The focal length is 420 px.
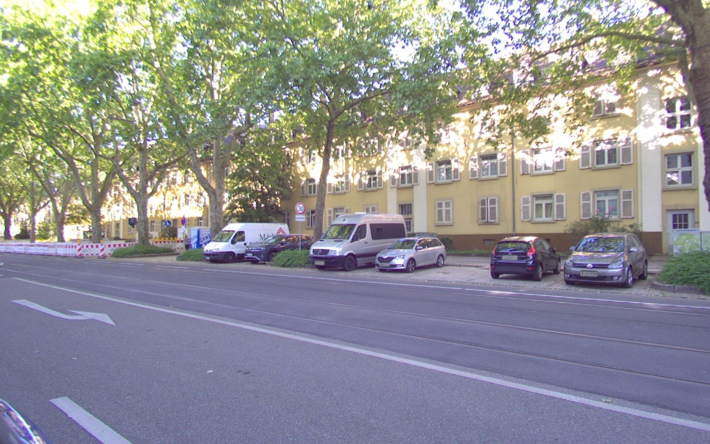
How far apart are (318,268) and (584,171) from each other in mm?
16853

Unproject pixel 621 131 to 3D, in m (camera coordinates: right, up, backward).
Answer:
(15.04, 4.94, -23.28)

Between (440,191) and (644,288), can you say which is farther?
(440,191)

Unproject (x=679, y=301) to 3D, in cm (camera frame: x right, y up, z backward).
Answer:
(706, -168, -892)

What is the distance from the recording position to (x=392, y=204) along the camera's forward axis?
32.9m

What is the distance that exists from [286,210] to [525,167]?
22.8 meters

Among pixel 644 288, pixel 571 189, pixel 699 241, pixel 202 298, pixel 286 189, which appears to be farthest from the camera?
pixel 286 189

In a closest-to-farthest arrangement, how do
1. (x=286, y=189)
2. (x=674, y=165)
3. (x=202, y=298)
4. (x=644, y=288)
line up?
1. (x=202, y=298)
2. (x=644, y=288)
3. (x=674, y=165)
4. (x=286, y=189)

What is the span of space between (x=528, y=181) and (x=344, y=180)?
15.5 m

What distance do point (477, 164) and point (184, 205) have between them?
3831 cm

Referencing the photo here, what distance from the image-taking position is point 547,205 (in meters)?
26.2

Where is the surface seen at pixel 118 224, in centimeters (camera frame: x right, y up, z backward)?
(-3642, -39, -6451)

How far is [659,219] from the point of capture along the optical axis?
2192 centimetres

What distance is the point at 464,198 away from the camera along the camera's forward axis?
95.7 ft

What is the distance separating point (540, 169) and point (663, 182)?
21.5 feet

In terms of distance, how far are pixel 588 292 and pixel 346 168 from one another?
26.8 metres

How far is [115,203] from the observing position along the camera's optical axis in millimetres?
65496

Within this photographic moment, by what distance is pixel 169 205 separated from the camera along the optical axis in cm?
5482

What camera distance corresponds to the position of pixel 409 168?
32673 millimetres

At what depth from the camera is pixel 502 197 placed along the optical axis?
2749 centimetres

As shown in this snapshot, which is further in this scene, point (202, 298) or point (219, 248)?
point (219, 248)

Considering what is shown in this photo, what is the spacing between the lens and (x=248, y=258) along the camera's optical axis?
898 inches

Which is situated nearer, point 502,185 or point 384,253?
point 384,253
